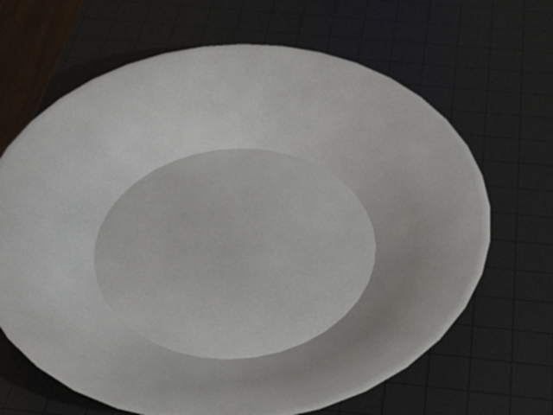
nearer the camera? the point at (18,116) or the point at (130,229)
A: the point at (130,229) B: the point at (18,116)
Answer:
A
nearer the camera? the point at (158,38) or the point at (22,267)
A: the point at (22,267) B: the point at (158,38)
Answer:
A
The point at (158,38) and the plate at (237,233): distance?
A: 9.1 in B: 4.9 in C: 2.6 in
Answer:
B
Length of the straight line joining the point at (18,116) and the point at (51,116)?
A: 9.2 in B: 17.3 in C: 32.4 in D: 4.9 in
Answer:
B
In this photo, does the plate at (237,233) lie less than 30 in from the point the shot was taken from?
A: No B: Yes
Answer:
B
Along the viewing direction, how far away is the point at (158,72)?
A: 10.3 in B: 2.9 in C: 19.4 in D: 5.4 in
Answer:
C
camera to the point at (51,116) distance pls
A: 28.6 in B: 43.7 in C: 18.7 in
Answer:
C
